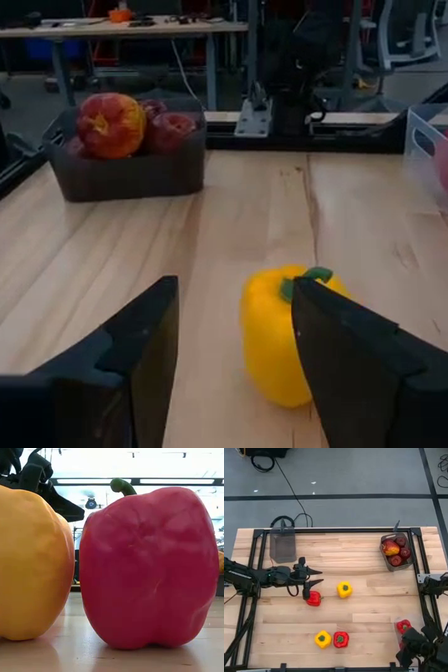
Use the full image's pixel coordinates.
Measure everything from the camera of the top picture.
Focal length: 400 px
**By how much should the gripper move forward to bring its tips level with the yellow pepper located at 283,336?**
86 mm

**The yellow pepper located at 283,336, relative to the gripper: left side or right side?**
Right

